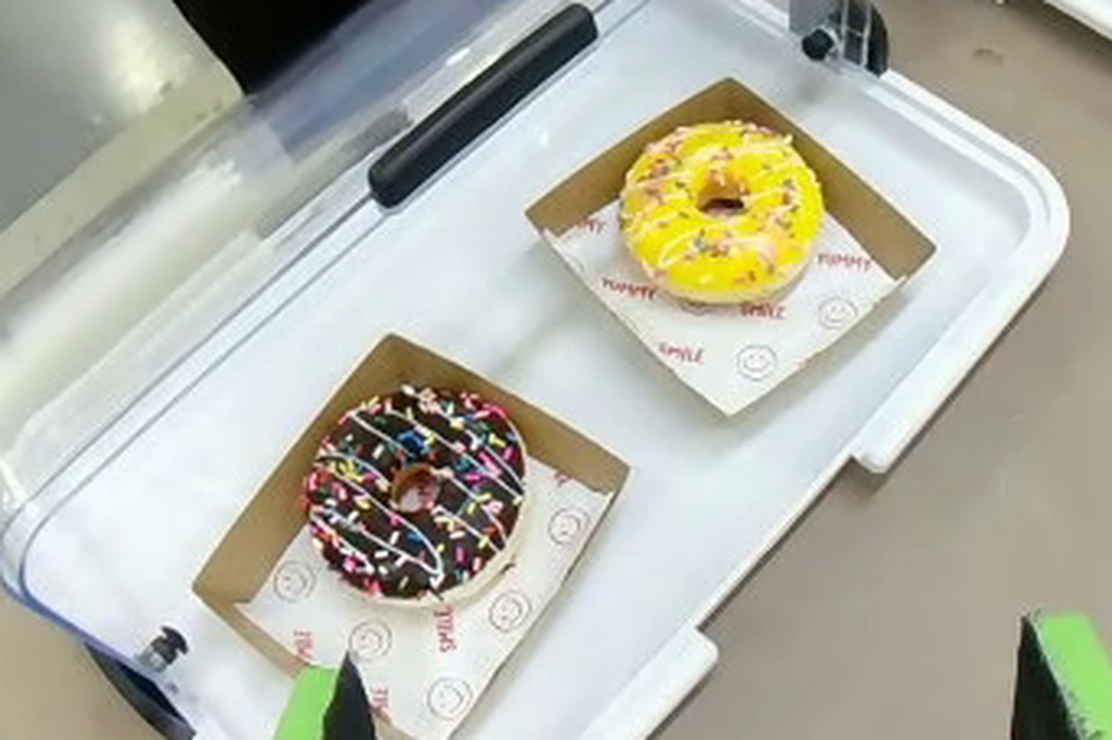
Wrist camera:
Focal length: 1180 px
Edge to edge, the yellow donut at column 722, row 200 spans 3.6 inches.
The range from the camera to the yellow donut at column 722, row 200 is 21.5 inches.
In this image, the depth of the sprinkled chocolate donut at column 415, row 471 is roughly 18.4 inches.
